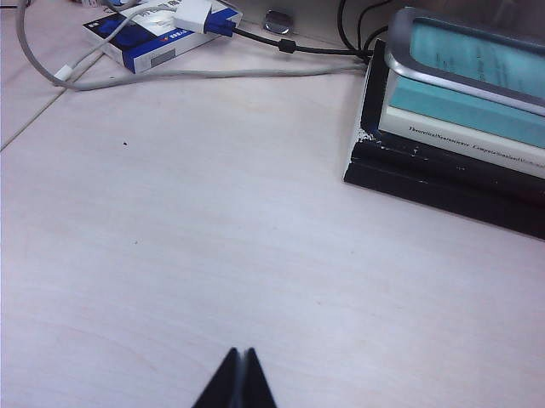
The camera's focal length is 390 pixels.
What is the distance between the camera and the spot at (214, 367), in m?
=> I'd estimate 0.272 meters.
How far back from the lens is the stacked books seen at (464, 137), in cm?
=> About 37.2 centimeters.
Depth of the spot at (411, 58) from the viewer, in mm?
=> About 379 millimeters.
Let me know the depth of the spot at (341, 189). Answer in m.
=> I'd say 0.398 meters.
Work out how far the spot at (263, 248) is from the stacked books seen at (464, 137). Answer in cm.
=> My estimate is 22.0 centimeters.
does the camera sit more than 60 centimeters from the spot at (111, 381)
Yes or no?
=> No.
